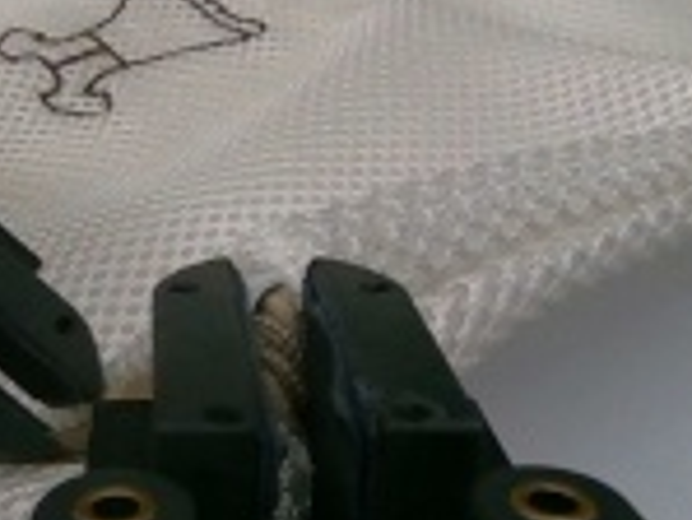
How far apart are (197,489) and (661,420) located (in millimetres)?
174

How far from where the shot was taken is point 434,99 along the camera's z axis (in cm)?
26.6

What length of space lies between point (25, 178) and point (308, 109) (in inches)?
2.99

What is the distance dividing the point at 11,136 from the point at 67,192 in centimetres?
2.9

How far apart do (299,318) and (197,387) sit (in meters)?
0.037

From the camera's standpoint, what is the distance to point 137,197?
0.240 meters

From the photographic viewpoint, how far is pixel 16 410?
14.3 cm

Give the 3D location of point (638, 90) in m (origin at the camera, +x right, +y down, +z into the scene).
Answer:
(0.068, -0.040, 0.255)

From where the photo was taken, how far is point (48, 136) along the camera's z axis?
25.8 cm

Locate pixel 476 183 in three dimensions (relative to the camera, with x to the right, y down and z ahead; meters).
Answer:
(0.020, -0.013, 0.172)

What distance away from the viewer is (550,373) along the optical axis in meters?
0.236

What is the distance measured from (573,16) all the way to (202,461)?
279 mm

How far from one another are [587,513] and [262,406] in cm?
2.6

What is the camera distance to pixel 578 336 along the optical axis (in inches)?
9.63

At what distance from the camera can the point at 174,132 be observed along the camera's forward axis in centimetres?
26.3

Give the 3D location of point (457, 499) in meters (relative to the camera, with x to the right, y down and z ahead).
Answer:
(0.008, 0.019, 0.080)

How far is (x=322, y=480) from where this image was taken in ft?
0.302

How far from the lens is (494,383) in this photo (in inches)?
9.10
